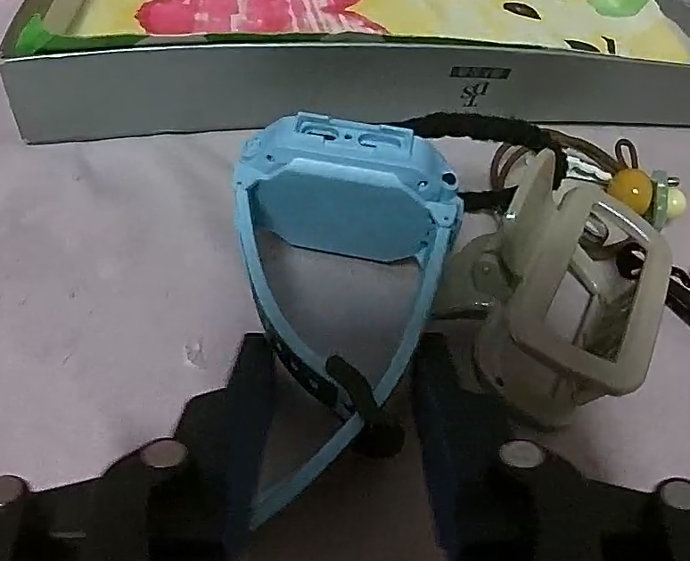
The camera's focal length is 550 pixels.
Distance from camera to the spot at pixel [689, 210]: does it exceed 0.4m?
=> No
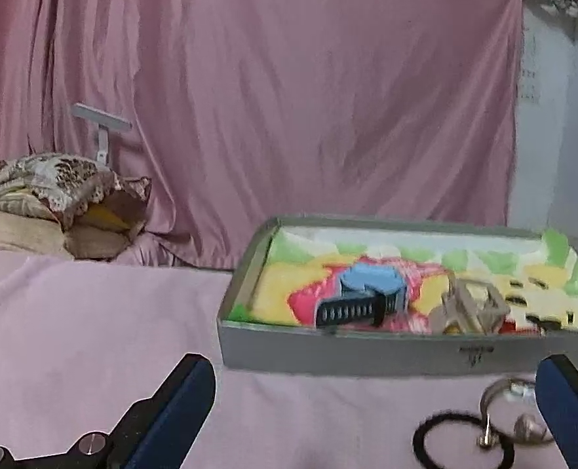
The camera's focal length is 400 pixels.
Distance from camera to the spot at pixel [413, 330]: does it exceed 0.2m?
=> Yes
